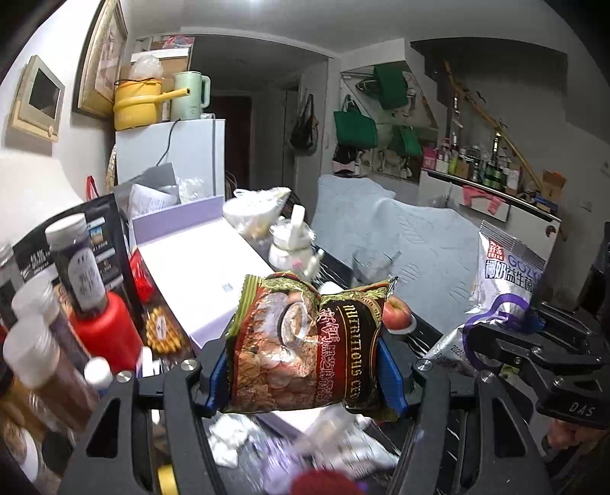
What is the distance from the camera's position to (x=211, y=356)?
0.264 ft

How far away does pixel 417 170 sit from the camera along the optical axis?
234.4 centimetres

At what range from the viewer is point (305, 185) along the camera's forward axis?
245.3 cm

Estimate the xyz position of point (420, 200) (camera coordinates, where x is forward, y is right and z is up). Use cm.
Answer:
(167.9, 93.4, 46.3)

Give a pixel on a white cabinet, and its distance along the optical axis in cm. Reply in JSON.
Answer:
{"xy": [491, 213], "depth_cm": 111.0}

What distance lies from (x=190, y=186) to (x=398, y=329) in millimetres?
728

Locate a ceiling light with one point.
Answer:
(259, 2)

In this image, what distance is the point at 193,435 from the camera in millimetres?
44

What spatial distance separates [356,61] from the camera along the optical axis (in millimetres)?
1425

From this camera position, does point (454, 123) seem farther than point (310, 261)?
Yes

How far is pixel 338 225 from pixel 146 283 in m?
0.808

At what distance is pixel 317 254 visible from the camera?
1.700 ft

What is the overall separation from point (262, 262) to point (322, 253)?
5.53 inches

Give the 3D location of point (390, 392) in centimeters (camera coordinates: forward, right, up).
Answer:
(7.3, 3.2, -5.1)

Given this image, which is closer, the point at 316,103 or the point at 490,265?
the point at 490,265

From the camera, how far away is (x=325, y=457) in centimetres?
19.0

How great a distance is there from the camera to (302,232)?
0.482 meters

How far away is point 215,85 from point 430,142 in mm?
3041

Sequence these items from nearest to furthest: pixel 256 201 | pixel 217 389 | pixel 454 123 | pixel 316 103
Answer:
pixel 217 389
pixel 256 201
pixel 454 123
pixel 316 103
